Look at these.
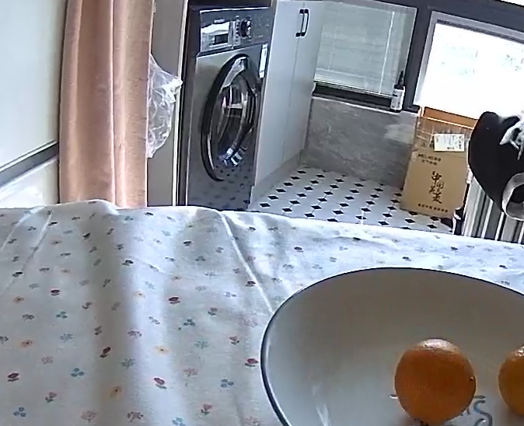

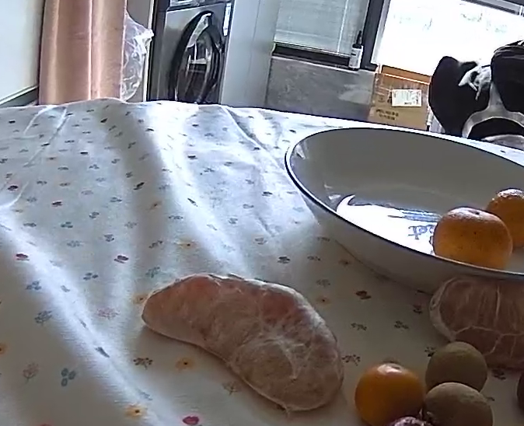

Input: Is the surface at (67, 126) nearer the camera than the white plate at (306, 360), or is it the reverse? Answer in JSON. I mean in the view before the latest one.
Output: {"value": "white plate at (306, 360)"}
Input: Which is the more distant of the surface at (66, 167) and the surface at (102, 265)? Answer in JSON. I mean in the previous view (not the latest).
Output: {"value": "surface at (66, 167)"}
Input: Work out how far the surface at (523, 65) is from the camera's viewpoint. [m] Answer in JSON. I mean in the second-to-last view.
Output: {"value_m": 2.570}
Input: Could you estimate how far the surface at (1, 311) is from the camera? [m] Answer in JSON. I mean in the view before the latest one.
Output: {"value_m": 0.353}
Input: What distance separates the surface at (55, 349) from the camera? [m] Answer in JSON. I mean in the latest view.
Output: {"value_m": 0.218}
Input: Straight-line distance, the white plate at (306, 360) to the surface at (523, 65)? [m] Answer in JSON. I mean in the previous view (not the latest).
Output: {"value_m": 2.712}
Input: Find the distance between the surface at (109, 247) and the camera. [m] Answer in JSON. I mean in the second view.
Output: {"value_m": 0.312}
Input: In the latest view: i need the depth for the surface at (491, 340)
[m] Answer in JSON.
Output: {"value_m": 0.244}
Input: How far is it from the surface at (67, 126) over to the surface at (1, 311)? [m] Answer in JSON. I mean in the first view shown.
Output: {"value_m": 0.899}
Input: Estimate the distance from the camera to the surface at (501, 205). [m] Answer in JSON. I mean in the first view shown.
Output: {"value_m": 1.176}
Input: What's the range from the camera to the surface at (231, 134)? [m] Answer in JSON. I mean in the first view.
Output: {"value_m": 2.015}
